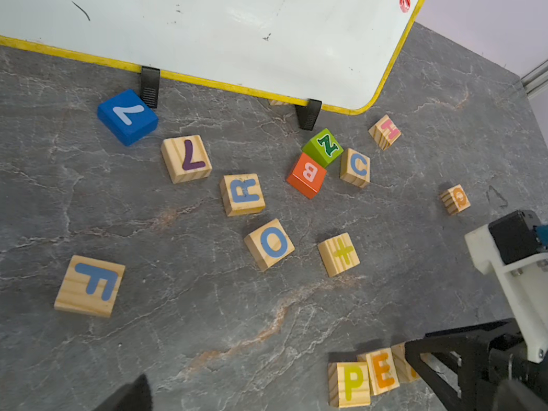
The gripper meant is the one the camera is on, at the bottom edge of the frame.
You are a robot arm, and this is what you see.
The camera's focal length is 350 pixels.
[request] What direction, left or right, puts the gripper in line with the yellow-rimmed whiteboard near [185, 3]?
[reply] left
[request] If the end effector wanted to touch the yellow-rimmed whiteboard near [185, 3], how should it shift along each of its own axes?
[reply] left by 3.7 inches, up by 3.7 inches, forward by 9.4 inches
